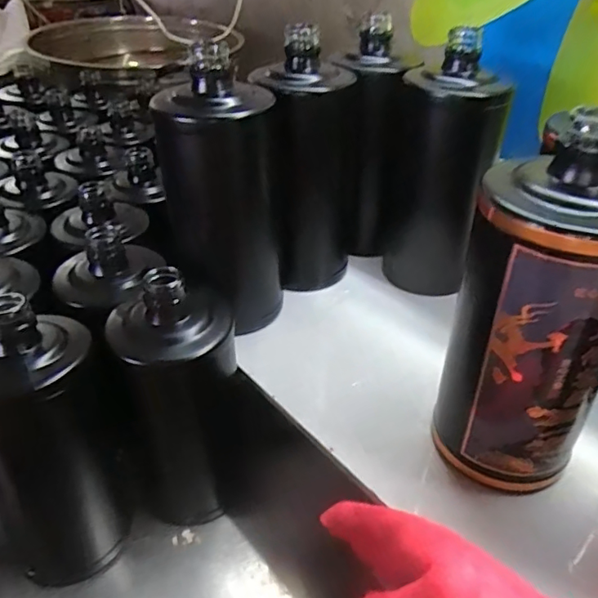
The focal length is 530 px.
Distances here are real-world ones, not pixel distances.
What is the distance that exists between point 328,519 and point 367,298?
190 mm

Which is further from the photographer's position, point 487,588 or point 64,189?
point 64,189

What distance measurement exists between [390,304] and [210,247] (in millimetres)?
158

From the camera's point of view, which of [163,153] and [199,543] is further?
[199,543]

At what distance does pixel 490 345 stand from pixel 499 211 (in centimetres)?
6.5

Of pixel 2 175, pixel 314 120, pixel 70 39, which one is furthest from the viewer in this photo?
pixel 70 39

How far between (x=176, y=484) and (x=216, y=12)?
97.7cm

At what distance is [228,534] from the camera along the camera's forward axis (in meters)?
0.402

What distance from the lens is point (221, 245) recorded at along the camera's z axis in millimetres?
442

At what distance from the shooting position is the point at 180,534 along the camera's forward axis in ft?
1.311

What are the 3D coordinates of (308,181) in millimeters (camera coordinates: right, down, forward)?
(8, -92, 417)

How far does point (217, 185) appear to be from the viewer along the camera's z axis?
0.388 meters

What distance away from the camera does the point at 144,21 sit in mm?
940

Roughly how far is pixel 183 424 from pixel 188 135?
30.2cm

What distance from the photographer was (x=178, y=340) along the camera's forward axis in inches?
12.60

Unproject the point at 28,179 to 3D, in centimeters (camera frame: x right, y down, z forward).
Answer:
(-24.1, -10.7, 47.9)

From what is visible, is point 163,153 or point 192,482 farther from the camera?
point 192,482

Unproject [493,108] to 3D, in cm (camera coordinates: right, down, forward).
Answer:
(13.8, -13.5, 37.2)

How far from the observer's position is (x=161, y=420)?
518mm

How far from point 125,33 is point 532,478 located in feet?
3.195

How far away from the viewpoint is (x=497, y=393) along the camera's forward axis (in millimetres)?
299

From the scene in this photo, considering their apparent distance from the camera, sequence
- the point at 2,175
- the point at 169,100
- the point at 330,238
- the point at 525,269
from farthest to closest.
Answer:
the point at 2,175, the point at 330,238, the point at 169,100, the point at 525,269

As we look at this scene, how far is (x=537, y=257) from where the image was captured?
0.711 feet
